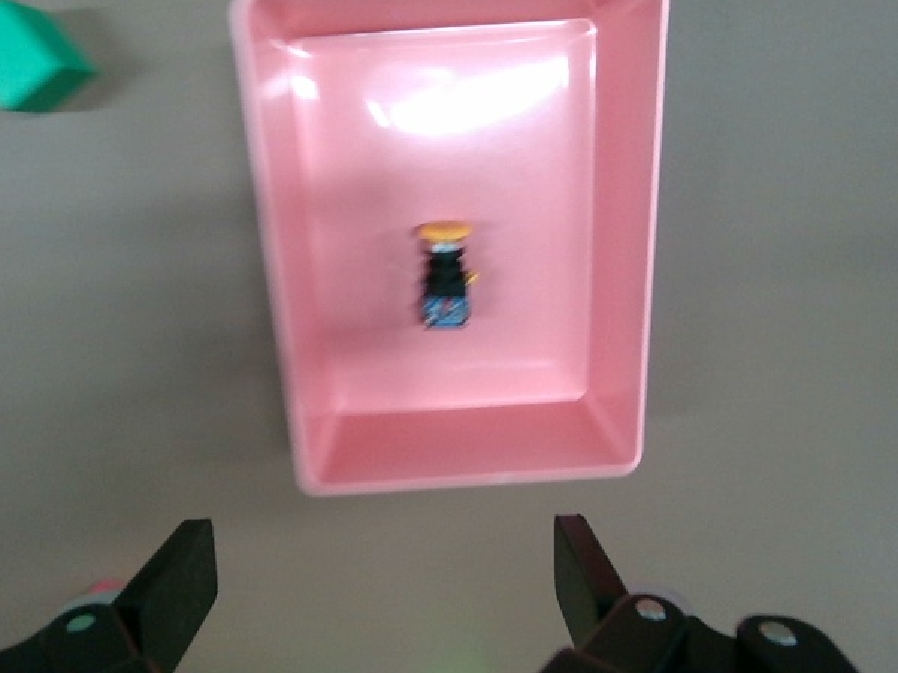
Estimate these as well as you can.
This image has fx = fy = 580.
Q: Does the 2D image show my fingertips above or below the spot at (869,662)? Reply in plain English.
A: In the 2D image, the fingertips are above the spot at (869,662).
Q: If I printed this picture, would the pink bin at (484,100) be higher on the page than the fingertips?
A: Yes.
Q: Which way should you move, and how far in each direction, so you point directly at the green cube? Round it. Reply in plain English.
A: 25 cm to the left and 21 cm up to line up with the green cube.
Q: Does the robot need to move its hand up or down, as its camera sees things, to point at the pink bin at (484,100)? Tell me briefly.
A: Looks like up.
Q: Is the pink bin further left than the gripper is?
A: no
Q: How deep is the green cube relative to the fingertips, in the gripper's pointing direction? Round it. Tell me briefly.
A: Looks like 23 cm.
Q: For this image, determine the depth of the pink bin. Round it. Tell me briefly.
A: About 42 cm.
